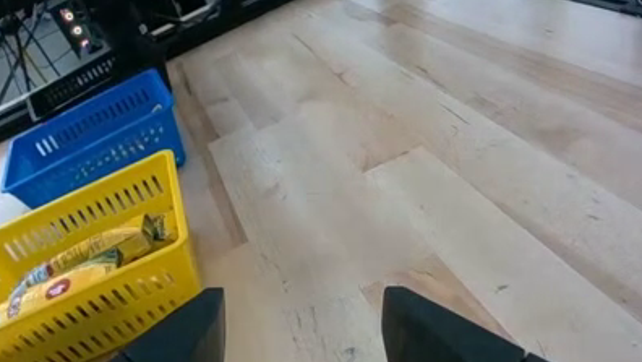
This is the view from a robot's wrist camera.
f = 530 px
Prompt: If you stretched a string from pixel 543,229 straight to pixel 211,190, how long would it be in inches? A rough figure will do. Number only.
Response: 9

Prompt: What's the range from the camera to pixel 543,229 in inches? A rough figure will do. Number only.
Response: 11

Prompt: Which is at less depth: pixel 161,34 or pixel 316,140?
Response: pixel 316,140

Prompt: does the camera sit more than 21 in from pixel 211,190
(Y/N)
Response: N

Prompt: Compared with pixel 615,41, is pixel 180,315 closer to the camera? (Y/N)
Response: Y

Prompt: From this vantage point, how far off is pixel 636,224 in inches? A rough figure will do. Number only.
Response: 10

